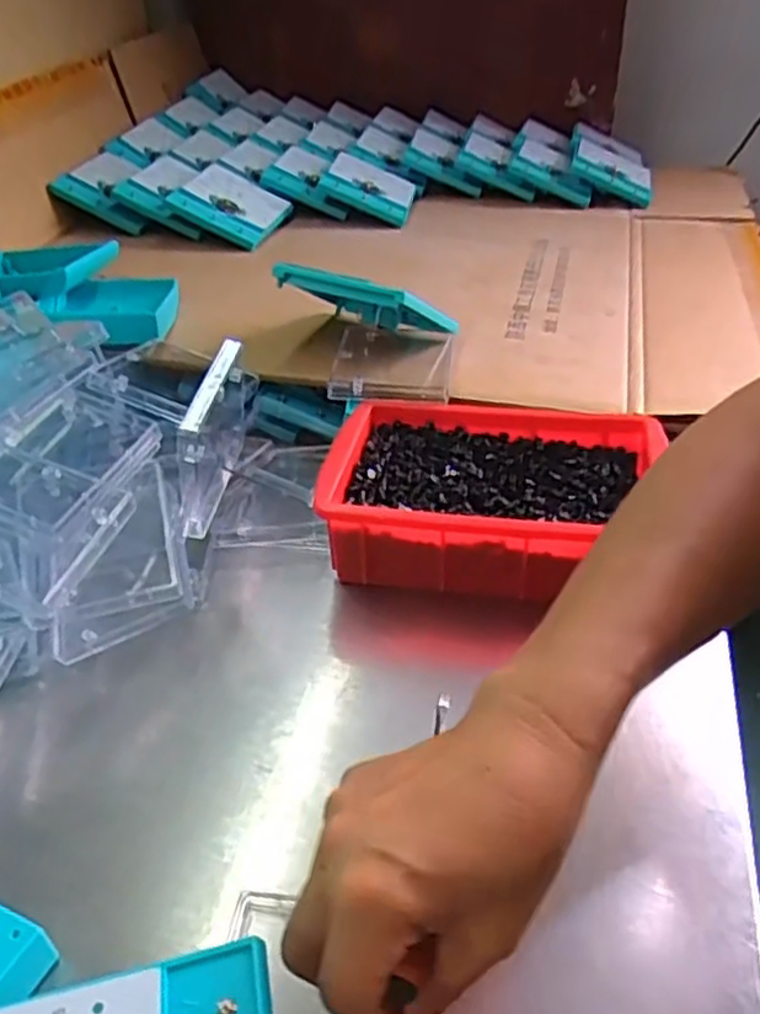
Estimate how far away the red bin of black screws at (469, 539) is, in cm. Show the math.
Opposite edges: (333, 441), (656, 460)
Actual span ≈ 20.6 cm
Span in the image = √((656 − 333)² + (460 − 441)²) = 324 px
Focal length ≈ 780 px
Depth = focal length × actual span / span in the image = 780 × 20.6 / 324 = 49.6 cm
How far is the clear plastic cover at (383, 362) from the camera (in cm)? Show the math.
Opposite edges: (333, 359), (451, 374)
Actual span ≈ 8.8 cm
Span in the image = √((451 − 333)² + (374 − 359)²) = 119 px
Depth = focal length × actual span / span in the image = 780 × 8.8 / 119 = 57.7 cm
